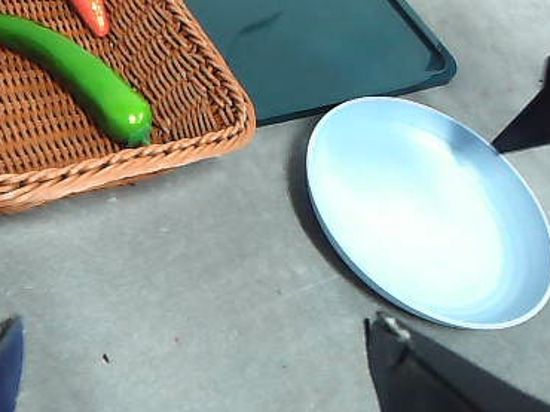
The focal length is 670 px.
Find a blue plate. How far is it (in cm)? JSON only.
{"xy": [427, 213], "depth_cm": 51.2}
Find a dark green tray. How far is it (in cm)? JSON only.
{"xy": [317, 36], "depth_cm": 59.5}
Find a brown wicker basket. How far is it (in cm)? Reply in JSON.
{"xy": [6, 139], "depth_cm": 41.1}
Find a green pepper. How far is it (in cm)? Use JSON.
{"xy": [116, 106], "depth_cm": 41.3}
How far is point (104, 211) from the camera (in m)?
0.419
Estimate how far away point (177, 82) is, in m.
0.454
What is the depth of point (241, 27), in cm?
56.8
